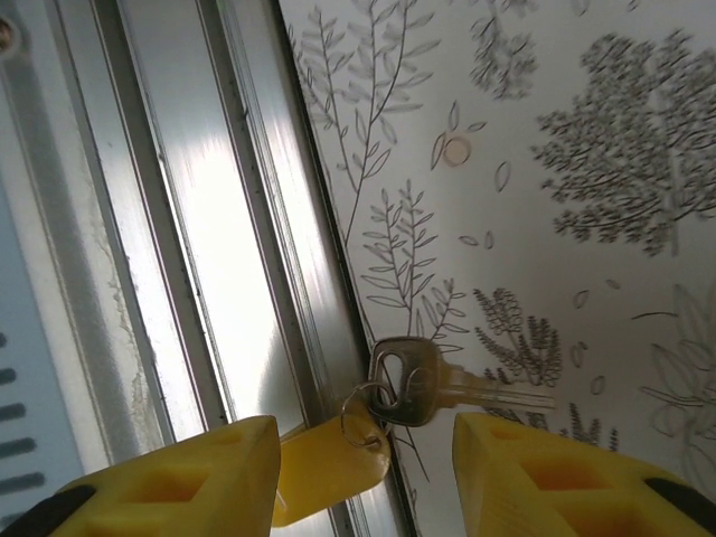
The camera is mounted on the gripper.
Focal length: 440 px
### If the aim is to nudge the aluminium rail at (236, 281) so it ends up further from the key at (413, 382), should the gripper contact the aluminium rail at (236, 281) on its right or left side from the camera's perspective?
Right.

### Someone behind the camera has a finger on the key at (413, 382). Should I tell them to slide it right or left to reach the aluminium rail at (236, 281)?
Left.

